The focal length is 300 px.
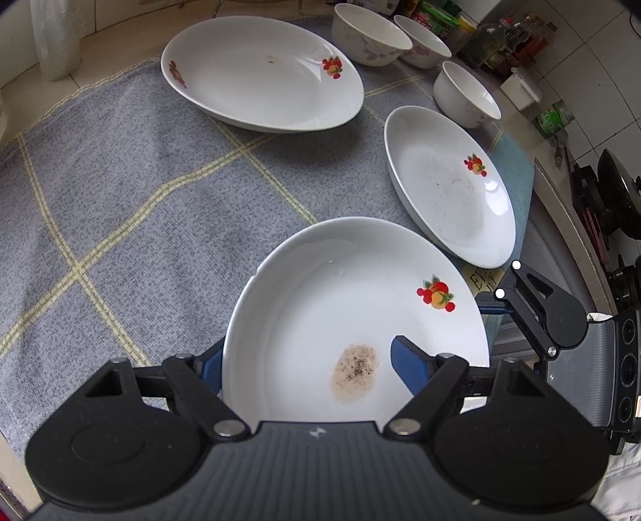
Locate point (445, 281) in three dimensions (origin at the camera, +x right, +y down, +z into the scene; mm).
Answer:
(87, 8, 191)

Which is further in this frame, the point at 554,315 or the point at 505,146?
the point at 505,146

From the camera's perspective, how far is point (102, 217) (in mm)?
150

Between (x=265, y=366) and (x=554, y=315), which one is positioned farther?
(x=554, y=315)

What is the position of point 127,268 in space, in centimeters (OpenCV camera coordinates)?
(-11.2, -0.1, 15.1)

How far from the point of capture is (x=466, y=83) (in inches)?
13.59

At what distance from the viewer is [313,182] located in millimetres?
221

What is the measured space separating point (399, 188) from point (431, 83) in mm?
293

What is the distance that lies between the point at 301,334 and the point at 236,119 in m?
0.14

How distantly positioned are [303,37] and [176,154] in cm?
19.6

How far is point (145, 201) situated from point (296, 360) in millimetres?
133

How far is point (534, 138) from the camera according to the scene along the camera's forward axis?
1.776 feet

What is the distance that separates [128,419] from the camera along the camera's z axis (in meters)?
0.06

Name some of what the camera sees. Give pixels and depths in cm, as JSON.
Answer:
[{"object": "grey checked cloth", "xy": [119, 192], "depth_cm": 15.9}, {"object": "stained plate", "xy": [353, 304], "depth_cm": 17.8}]

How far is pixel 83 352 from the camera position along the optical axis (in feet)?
0.41

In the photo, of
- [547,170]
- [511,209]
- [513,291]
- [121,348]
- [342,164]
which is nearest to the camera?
[121,348]

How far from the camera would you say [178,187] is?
0.17 metres

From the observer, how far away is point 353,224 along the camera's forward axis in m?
0.17
